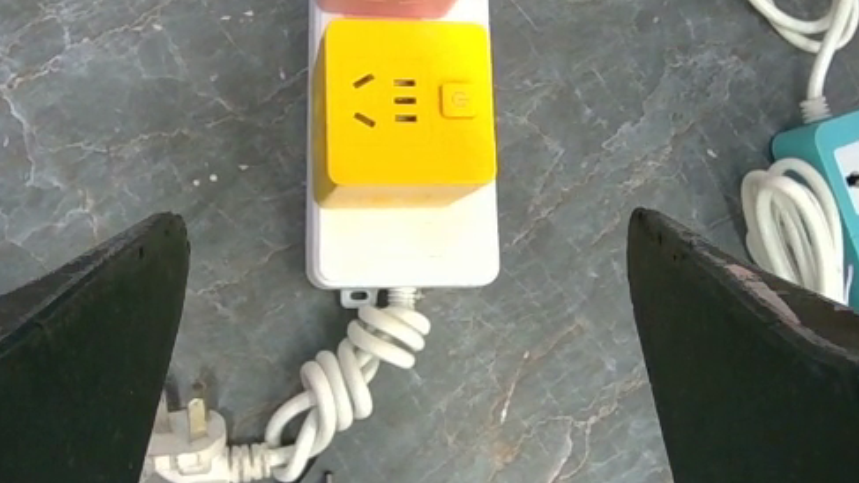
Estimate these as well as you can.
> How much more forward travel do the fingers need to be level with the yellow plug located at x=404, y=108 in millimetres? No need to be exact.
93 millimetres
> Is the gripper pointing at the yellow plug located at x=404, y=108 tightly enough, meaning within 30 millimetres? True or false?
False
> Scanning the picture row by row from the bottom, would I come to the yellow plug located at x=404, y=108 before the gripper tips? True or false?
False
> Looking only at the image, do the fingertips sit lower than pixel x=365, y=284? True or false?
False
